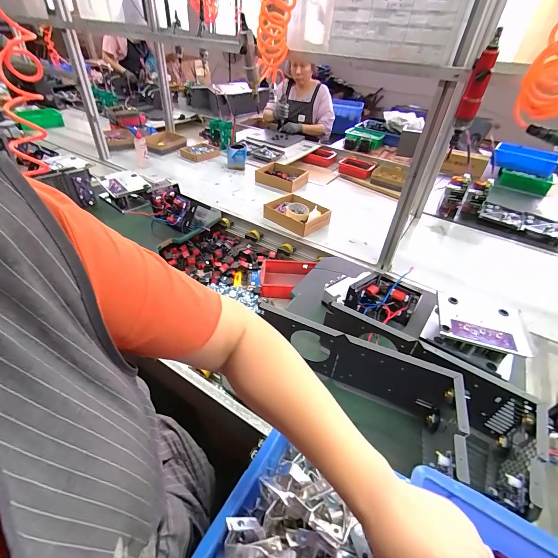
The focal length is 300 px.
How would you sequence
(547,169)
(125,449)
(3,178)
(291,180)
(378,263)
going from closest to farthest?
(3,178) → (125,449) → (378,263) → (291,180) → (547,169)

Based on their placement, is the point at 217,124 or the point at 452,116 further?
the point at 217,124

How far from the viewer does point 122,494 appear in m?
0.224

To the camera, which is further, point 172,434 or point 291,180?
point 291,180

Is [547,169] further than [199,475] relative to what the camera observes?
Yes

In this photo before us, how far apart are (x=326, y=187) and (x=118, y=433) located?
4.859 ft

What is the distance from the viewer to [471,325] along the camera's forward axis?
0.725m

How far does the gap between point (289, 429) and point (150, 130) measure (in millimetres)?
1939

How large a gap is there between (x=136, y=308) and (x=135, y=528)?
177 mm

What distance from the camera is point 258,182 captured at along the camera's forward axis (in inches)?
57.38

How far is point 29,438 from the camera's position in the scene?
0.176 m

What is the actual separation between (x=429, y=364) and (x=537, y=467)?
7.14 inches

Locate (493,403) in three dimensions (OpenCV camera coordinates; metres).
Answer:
(0.388, 0.226, 0.547)

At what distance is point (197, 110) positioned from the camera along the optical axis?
2459 mm

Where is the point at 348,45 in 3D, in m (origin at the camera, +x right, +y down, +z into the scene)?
(0.164, -0.550, 0.713)

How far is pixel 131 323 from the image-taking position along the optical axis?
237 mm

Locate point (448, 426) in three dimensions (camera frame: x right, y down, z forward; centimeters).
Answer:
(31.1, 27.1, 55.6)

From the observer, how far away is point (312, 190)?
150.3cm

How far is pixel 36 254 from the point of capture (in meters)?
0.180

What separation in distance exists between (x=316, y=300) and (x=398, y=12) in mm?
680

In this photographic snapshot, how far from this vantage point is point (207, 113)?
93.71 inches

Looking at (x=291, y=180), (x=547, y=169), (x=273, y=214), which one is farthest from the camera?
(x=547, y=169)

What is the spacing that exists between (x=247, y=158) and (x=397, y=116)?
3.856ft
